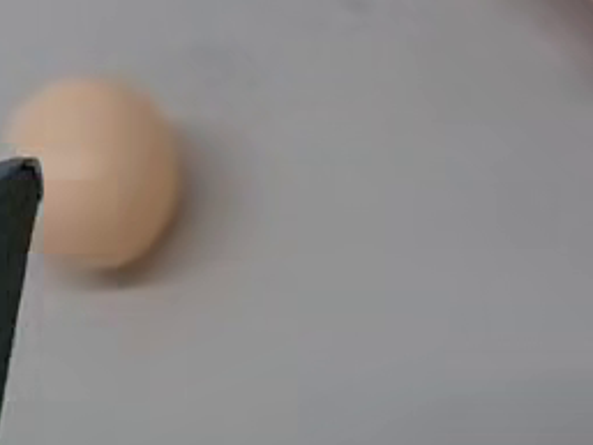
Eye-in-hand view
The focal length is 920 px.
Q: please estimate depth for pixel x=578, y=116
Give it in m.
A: 0.206 meters
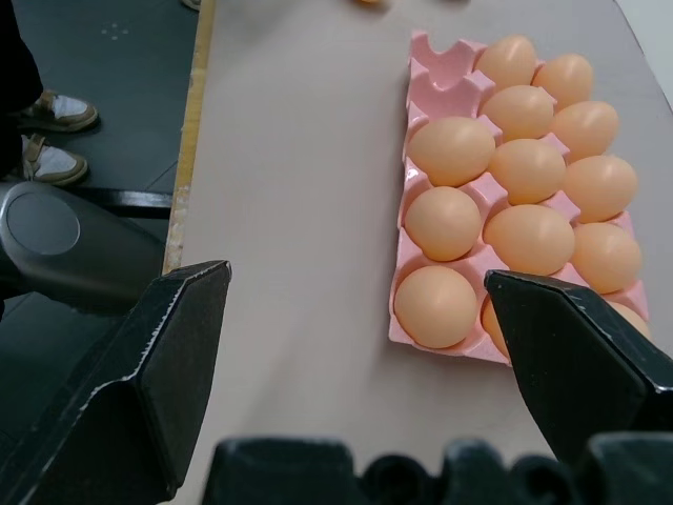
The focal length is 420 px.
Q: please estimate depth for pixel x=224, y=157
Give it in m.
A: 0.252 meters
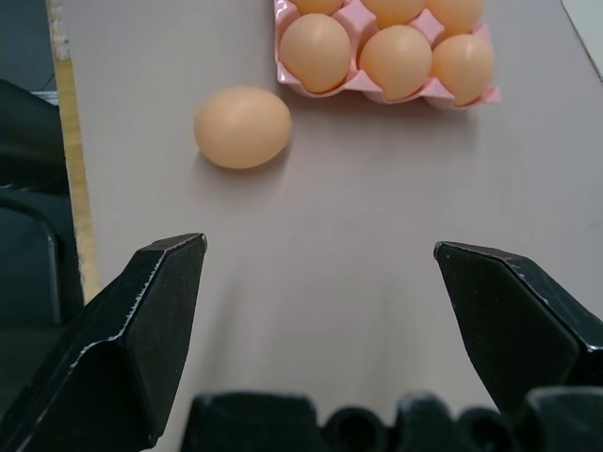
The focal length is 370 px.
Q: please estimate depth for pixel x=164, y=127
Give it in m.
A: 0.196 meters
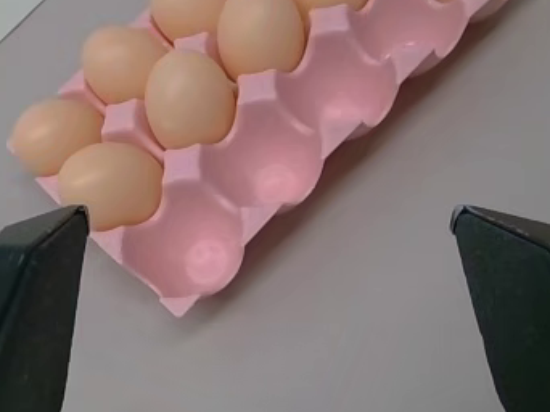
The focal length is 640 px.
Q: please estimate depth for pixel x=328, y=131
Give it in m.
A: 0.247 meters
